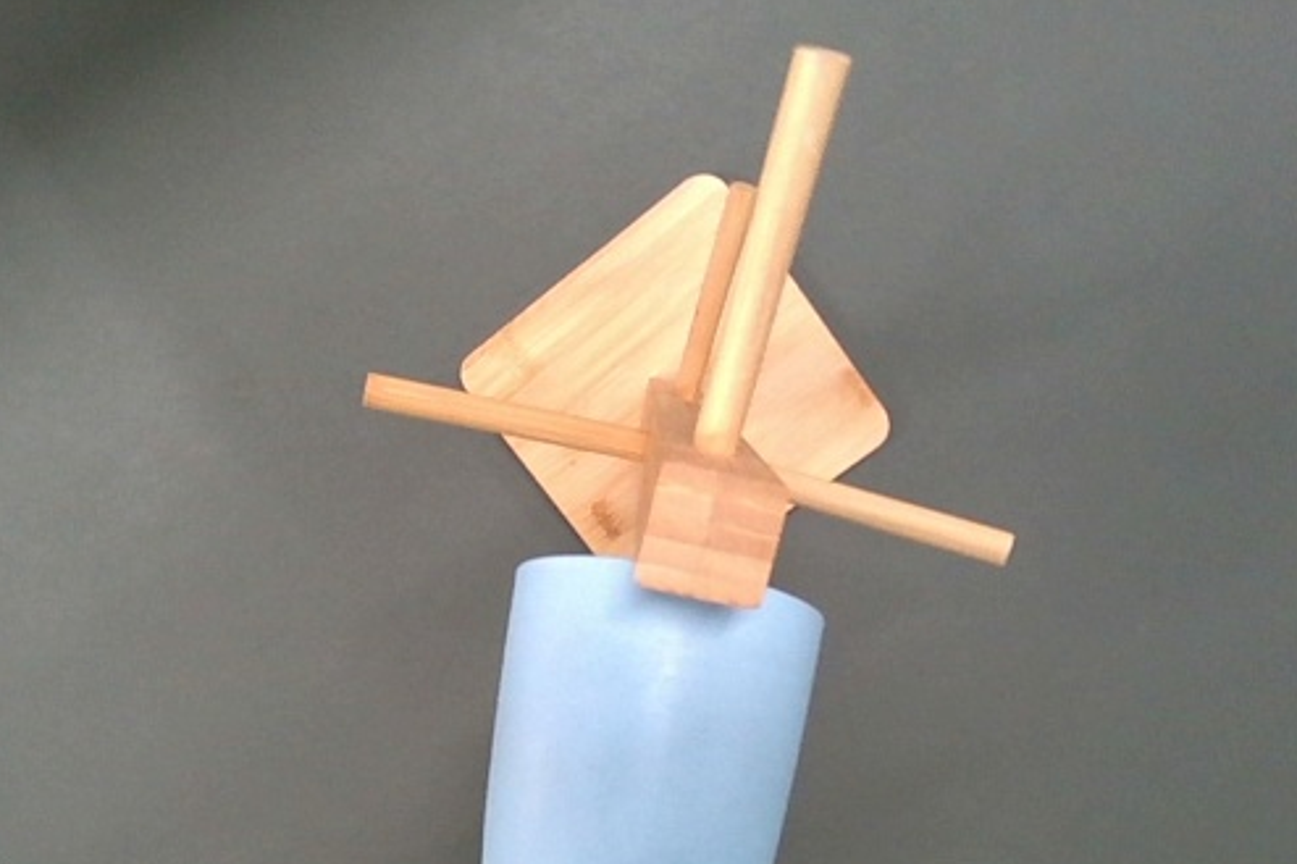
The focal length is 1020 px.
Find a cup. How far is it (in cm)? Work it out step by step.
Location: (652, 710)
Opposite edges: (490, 787), (776, 844)
Size in the image = sqrt((776 - 490)**2 + (844 - 787)**2) = 292 px
True size ~ 6.4 cm
Depth = focal length * true size / size in the image = 1020 * 6.4 / 292 = 22.4 cm
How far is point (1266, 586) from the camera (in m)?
0.52
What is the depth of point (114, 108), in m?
0.51
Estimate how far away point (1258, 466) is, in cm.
50.4
